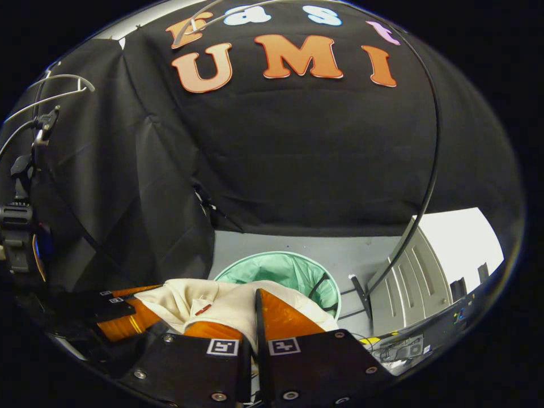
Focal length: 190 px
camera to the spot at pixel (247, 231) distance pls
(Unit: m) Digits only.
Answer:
1.209
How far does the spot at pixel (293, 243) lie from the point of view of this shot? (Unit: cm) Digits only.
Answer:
114.9
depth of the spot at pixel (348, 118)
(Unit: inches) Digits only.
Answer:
27.5
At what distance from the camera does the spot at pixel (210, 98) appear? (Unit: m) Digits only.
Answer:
0.703
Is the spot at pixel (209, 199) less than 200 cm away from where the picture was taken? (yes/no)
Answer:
yes
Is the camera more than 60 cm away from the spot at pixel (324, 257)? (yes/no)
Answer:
yes
